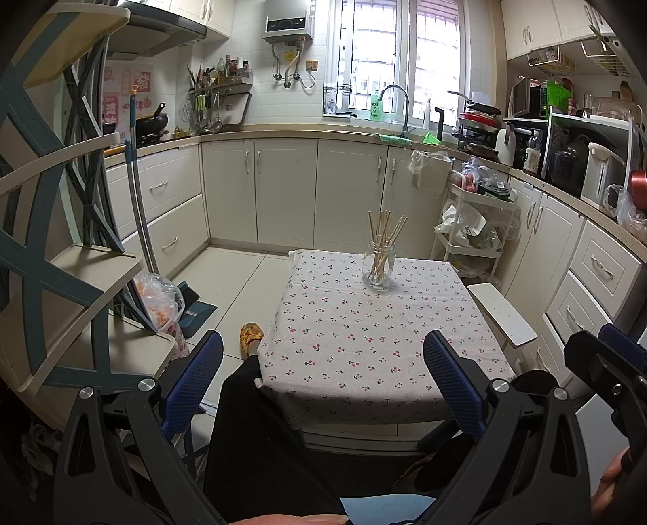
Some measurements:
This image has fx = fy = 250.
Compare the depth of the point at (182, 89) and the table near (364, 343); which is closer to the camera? table near (364, 343)
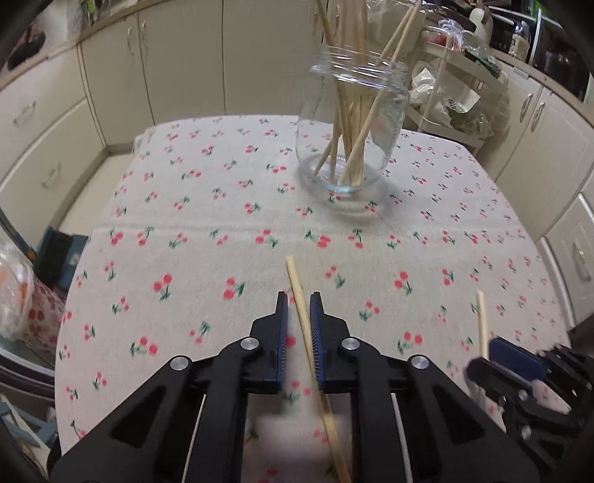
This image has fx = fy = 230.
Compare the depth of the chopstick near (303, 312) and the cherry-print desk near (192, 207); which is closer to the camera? chopstick
